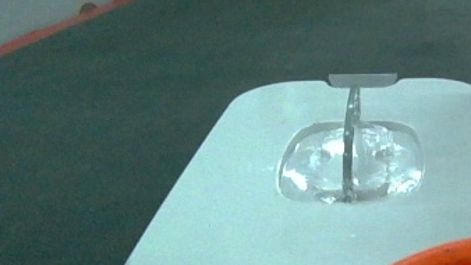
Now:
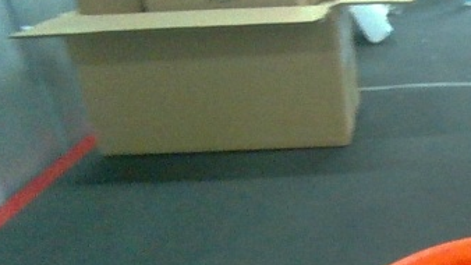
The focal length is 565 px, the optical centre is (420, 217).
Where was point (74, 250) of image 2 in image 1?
[178, 20]
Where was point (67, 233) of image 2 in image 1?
[170, 14]
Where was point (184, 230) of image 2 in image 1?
[272, 14]
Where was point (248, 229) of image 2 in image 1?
[328, 15]
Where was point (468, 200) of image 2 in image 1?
out of view
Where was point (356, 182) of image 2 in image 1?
out of view
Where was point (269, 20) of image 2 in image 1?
out of view
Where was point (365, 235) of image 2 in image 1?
[433, 21]
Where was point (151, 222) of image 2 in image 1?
[242, 10]
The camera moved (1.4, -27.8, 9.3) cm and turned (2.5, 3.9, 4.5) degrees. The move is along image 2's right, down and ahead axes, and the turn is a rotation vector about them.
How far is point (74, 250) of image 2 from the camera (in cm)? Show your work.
Same point in image 1: (178, 20)
Lens distortion: small
Corrected for the turn = (178, 20) rotated by (-2.5, -3.9, -4.5) degrees = (121, 63)
Parallax in y = 63 - 250 = -187 px
Pixels from centre = 63 - 217 = -154 px
Depth = (focal length * move down - pixels from centre * move ahead) / parallax = (565 * (-27.8) - (-154) * 9.3) / (-187) = (-15707 - (-1432.2)) / (-187) = -14274.8 / (-187) = 76.3 cm
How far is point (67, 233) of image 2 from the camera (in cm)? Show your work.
Same point in image 1: (170, 14)
Lens distortion: small
Corrected for the turn = (170, 14) rotated by (-2.5, -3.9, -4.5) degrees = (112, 57)
Parallax in y = 57 - 233 = -176 px
Pixels from centre = 57 - 217 = -160 px
Depth = (focal length * move down - pixels from centre * move ahead) / parallax = (565 * (-27.8) - (-160) * 9.3) / (-176) = (-15707 - (-1488)) / (-176) = -14219 / (-176) = 80.8 cm
